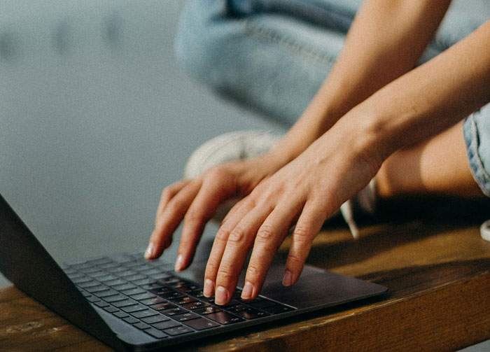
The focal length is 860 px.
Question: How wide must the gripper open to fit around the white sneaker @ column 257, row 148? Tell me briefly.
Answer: Close to 0.11 m.

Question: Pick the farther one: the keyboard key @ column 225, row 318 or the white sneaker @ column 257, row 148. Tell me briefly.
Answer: The white sneaker is further away.

